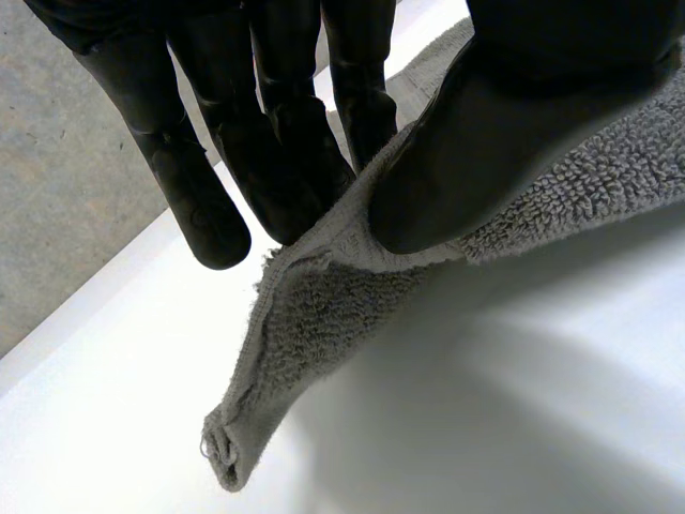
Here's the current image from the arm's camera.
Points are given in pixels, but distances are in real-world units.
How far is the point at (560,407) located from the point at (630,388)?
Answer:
2.6 cm
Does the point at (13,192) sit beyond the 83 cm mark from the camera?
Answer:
no
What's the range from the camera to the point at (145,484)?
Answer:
22.5 cm
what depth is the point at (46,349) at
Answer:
46.0 cm
